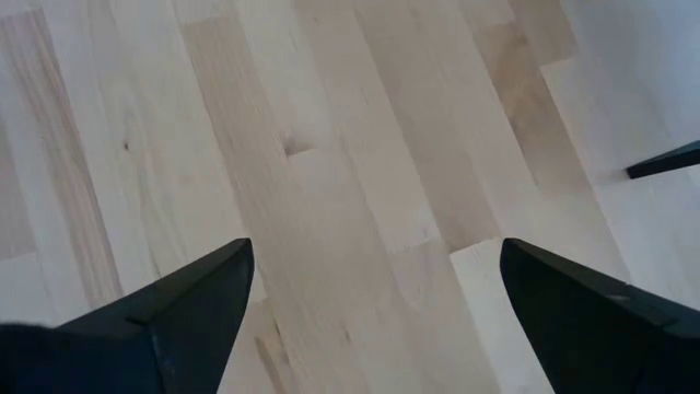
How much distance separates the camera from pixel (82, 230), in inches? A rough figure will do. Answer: 10
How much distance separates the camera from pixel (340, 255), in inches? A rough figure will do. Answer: 11
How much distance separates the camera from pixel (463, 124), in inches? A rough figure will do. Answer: 12
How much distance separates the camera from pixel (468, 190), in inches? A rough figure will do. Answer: 11
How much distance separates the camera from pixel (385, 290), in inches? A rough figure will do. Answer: 11
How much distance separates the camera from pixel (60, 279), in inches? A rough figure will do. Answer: 10
